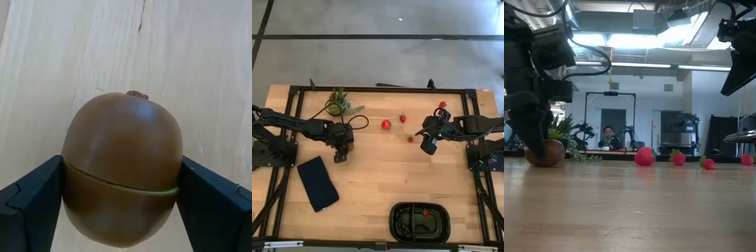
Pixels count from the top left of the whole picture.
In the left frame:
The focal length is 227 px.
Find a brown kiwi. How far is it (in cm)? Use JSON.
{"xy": [121, 171], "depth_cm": 8.5}
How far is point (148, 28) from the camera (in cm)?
12.4
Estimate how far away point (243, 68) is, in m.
0.12
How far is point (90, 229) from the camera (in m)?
0.09
